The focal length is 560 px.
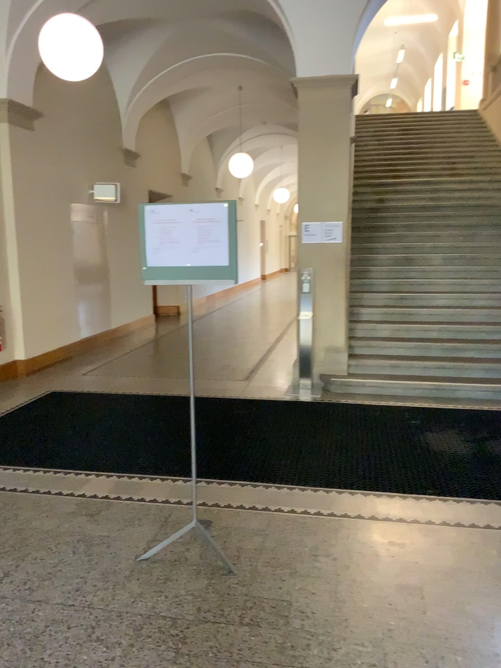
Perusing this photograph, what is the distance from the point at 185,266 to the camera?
2727 mm

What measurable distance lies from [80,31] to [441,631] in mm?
4617

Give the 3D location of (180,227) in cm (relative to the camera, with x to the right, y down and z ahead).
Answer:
(-34, -49, 272)

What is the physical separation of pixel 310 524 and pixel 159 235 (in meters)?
1.83

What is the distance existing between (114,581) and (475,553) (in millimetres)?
1820

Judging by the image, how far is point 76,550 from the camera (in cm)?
293

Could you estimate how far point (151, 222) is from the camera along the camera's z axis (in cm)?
275

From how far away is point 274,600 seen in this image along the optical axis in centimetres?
251

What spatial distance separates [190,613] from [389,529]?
4.11 ft

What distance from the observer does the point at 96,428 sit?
15.8ft

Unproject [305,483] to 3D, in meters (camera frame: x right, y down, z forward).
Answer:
(0.37, 1.05, 3.73)

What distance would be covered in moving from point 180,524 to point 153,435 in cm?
151

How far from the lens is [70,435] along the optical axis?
15.2 feet

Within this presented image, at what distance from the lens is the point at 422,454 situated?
4180 mm

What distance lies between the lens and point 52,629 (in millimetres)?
2344

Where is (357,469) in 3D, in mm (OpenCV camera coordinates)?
(761, 1007, 3922)

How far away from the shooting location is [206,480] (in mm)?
3777

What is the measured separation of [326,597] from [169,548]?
0.87 meters
